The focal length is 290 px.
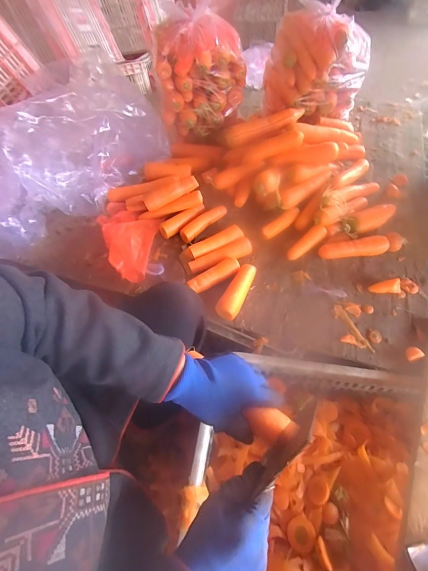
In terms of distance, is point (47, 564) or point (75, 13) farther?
point (75, 13)

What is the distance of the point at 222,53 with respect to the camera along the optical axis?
0.717 meters

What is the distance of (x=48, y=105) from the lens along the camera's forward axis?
64.0 centimetres

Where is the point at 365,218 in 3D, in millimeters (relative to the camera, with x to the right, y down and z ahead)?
(361, -161, 669)

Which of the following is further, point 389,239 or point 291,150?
point 291,150

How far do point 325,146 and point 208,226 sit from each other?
0.349 meters

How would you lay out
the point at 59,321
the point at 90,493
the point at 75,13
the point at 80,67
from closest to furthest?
the point at 90,493, the point at 59,321, the point at 80,67, the point at 75,13

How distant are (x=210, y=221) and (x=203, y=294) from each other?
20.2cm

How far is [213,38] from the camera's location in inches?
27.84

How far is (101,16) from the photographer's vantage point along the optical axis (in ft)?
3.794

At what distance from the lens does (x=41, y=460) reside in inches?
8.74

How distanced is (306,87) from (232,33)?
0.248 metres

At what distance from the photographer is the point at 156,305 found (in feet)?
1.639

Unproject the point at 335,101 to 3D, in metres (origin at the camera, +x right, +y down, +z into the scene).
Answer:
(0.339, -0.514, 0.776)

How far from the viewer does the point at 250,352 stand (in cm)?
58.0

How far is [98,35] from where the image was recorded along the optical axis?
3.542ft

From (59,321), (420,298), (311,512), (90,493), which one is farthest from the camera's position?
(420,298)

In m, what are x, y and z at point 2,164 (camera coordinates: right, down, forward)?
(-0.473, -0.272, 0.664)

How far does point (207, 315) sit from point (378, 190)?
58.2cm

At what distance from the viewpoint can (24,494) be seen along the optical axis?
0.204 m

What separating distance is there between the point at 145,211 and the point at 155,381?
0.528 meters

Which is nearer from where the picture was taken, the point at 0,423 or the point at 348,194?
the point at 0,423

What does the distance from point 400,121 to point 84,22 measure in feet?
3.906
